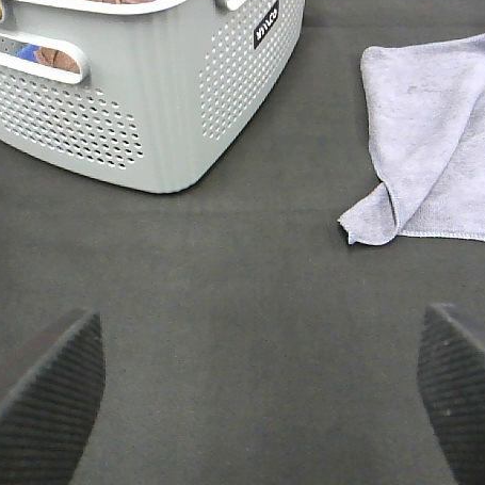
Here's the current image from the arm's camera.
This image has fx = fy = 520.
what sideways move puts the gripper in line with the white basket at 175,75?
58 millimeters to the left or so.
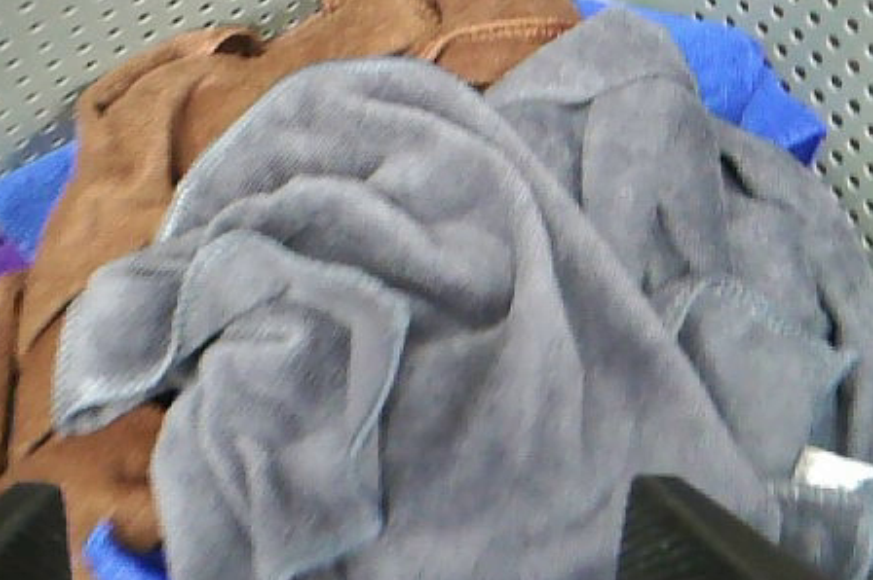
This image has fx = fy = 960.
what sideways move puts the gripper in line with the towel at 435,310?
30 millimeters to the right or so.
